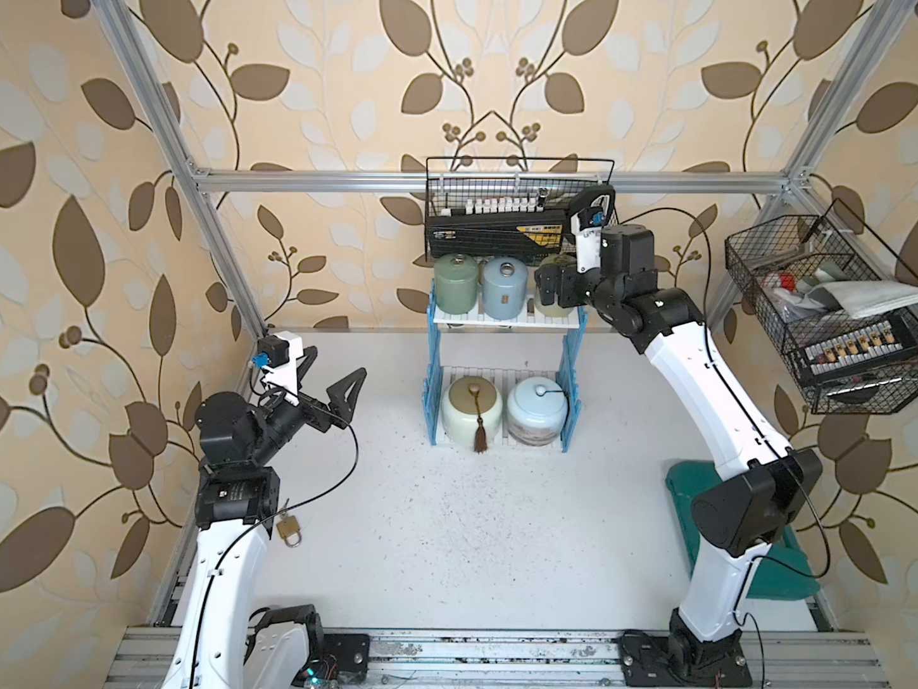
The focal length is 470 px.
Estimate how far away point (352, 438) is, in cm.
57.1
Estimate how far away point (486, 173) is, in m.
0.931
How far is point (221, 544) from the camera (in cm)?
49.4
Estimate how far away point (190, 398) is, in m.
0.970
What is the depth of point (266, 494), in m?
0.547
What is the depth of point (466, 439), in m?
0.959
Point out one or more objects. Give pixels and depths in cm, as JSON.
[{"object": "cream jar with tassel", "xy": [471, 405], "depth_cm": 92.8}, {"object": "aluminium frame rail", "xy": [193, 183], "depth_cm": 93.2}, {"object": "pale blue round jar", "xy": [536, 408], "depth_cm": 91.7}]
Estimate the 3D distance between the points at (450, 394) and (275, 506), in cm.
46.1
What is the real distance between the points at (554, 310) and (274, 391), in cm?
52.5
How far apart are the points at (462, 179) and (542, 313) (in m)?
0.311
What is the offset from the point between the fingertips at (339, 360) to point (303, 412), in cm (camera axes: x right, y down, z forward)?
-3.2, 7.3, -6.9
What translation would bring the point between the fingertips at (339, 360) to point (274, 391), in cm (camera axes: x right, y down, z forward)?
-5.4, 4.3, -11.3
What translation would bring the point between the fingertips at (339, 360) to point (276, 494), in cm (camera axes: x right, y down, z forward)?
-4.6, 16.8, -12.8
